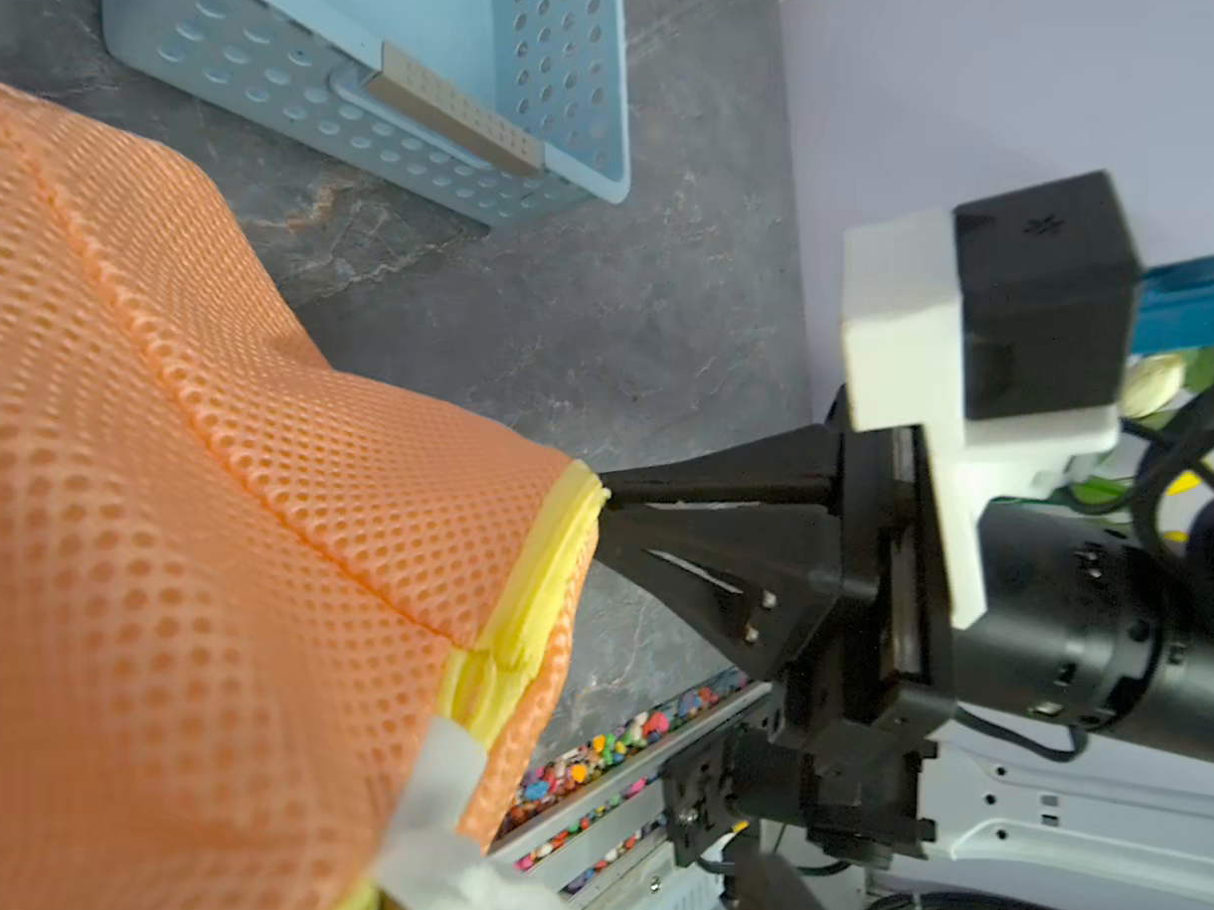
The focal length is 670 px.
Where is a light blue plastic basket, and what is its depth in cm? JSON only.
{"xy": [261, 16], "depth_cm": 20.5}
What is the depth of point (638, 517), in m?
0.190
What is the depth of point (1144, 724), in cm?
16.4
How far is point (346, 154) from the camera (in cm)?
28.8
